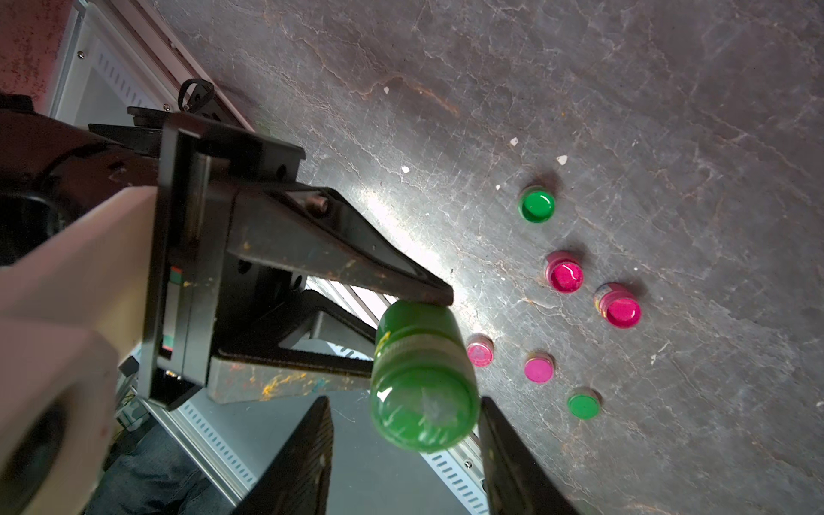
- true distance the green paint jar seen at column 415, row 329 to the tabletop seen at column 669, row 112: 30.6 centimetres
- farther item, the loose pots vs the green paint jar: The loose pots
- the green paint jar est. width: 3.2 centimetres
